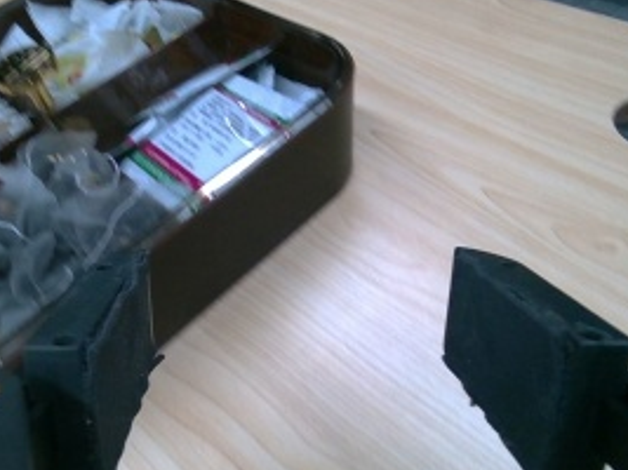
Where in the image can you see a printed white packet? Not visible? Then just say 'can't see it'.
(212, 130)
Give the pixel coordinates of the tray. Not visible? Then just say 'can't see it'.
(252, 240)
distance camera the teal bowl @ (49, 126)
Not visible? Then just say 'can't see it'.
can't see it
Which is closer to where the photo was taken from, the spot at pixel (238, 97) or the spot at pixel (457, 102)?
The spot at pixel (238, 97).
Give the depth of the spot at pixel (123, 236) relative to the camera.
20.5 cm.
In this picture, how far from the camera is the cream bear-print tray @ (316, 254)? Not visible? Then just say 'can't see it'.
can't see it
